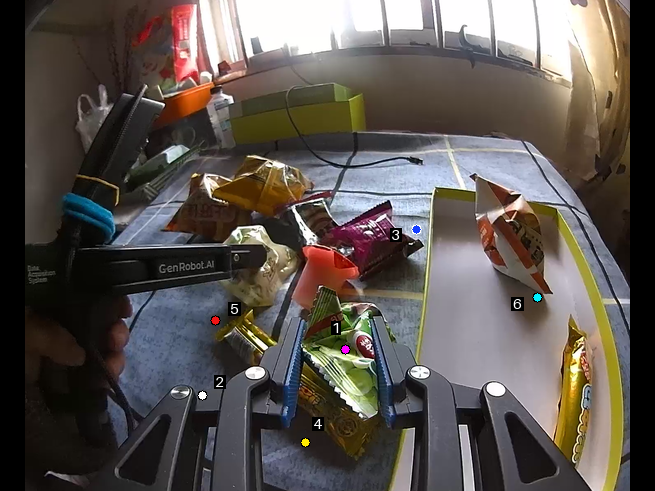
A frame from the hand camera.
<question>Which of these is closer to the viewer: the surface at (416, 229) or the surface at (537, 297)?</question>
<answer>the surface at (537, 297)</answer>
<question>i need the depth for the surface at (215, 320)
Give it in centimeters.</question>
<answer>19.4 cm</answer>
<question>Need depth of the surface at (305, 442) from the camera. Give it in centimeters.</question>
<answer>11.6 cm</answer>
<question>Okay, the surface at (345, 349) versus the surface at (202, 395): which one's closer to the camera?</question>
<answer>the surface at (202, 395)</answer>
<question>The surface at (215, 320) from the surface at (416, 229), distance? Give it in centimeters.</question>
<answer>20.8 cm</answer>
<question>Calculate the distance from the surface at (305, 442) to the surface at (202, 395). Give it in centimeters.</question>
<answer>8.7 cm</answer>
